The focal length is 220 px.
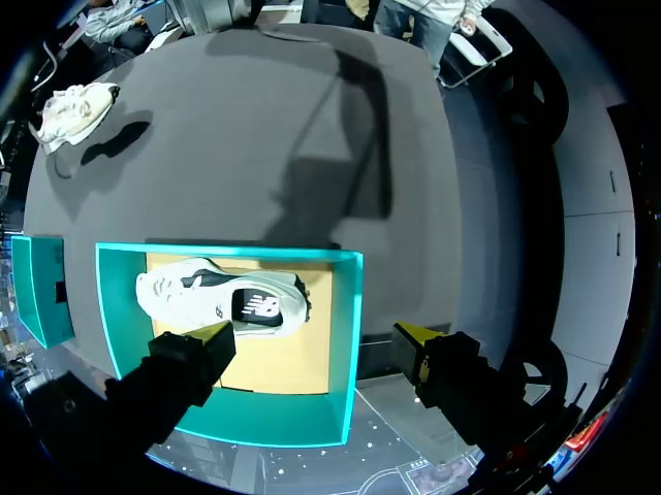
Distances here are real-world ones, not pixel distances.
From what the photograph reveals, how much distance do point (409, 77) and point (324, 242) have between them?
0.470 metres

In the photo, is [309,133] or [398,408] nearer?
[398,408]

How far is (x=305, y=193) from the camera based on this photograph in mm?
365

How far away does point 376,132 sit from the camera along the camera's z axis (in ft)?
1.251

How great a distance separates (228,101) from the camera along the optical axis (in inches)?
13.62

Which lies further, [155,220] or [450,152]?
[450,152]

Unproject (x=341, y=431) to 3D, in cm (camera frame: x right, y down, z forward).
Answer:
(2.9, 27.6, 23.6)

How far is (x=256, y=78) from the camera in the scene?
0.352m

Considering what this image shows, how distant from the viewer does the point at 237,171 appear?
1.150 ft

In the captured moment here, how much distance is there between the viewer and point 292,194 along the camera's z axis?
36.2 centimetres

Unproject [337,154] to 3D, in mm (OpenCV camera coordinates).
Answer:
(28, -166, 372)

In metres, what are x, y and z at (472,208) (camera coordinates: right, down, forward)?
(1.042, -0.255, 1.234)

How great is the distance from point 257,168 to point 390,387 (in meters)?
0.462

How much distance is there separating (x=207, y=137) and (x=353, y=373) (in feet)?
1.513

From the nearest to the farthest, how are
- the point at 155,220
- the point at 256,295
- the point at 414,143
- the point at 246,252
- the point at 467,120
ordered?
1. the point at 246,252
2. the point at 256,295
3. the point at 155,220
4. the point at 414,143
5. the point at 467,120

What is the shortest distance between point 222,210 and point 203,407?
35.9 cm

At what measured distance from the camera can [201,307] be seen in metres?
0.246

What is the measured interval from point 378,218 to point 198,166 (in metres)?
0.346

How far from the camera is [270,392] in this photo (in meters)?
0.345

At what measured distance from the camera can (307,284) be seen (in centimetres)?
35.8

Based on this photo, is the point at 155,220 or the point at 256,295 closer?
the point at 256,295

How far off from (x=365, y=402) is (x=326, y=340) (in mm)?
191

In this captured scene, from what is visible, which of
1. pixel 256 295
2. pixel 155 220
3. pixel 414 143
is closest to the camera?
pixel 256 295
